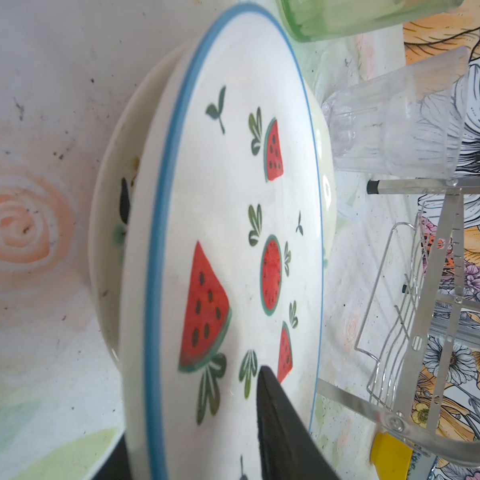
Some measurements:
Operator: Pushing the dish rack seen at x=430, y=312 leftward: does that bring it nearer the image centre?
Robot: yes
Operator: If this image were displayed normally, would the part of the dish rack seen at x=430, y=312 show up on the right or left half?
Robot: right
